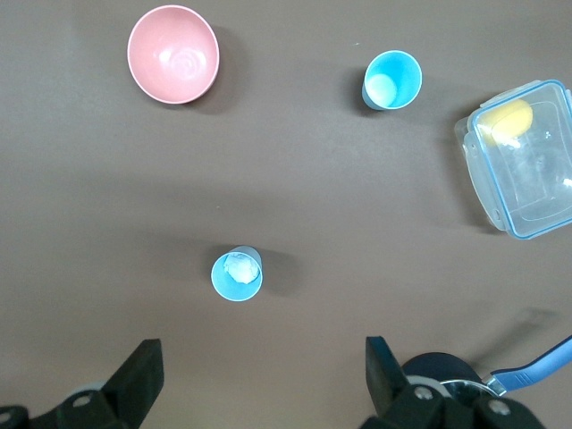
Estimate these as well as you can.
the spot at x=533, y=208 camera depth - 0.508 meters
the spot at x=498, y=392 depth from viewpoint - 0.536 meters
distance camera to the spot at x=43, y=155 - 0.580 meters
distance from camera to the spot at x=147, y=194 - 0.583 meters
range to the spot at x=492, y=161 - 0.486 meters
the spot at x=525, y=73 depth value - 0.525 meters
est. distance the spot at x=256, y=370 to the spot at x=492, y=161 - 0.516 meters
